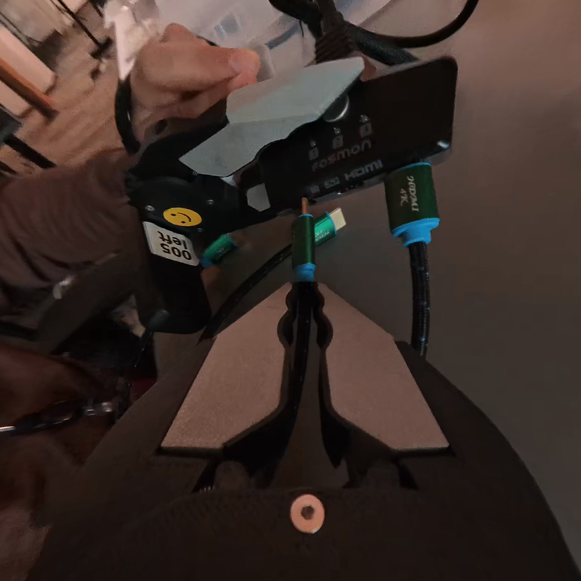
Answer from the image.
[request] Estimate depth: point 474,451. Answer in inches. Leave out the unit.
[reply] 2.3
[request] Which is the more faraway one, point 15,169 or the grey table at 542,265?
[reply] point 15,169
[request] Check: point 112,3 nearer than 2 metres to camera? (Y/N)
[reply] Y.
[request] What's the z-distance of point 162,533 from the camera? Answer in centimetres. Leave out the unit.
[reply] 4.6
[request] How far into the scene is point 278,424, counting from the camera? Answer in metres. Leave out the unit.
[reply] 0.068
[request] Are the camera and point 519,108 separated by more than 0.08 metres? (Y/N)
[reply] Y.
